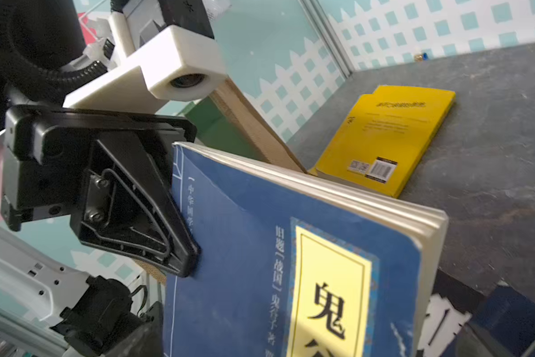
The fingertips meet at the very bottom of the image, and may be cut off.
Euclidean distance to the yellow book at (373,153) from fingertips: 387 millimeters.
